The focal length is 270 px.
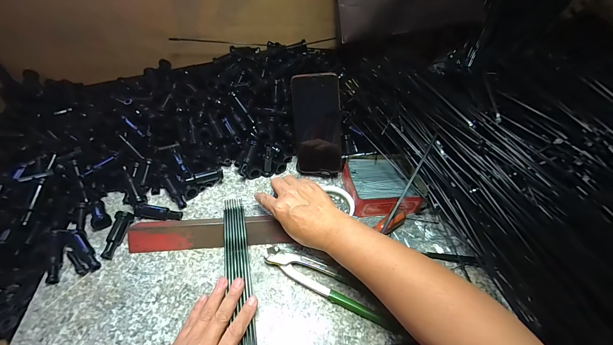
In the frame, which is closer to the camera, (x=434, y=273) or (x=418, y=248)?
(x=434, y=273)

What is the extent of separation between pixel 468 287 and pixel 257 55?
0.57m

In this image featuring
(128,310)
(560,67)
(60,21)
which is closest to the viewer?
(128,310)

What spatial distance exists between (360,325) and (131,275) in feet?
1.02

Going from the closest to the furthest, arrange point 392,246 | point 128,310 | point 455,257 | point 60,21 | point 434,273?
1. point 434,273
2. point 392,246
3. point 128,310
4. point 455,257
5. point 60,21

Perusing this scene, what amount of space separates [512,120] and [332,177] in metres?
0.32

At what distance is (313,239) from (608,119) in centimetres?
48.9

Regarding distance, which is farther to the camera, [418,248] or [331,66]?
[331,66]

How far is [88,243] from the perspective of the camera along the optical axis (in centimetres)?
38.8

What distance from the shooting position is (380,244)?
0.30 meters

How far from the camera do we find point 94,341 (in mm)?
314

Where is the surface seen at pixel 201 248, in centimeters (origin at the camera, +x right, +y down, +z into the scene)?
(-15.3, 11.1, 40.0)

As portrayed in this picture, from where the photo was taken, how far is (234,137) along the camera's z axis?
48.0 cm

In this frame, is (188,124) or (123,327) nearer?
(123,327)

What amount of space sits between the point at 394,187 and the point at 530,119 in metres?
0.24

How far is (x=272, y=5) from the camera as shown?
1.922ft

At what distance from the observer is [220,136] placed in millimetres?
482

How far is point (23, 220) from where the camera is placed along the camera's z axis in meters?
0.37

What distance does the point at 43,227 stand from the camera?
0.39 meters

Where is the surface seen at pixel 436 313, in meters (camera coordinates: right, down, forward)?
(0.119, 0.130, 0.251)

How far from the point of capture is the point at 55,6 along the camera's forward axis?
0.56 meters

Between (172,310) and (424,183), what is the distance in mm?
412

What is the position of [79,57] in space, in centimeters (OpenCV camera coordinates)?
(-51.6, -26.1, 61.8)
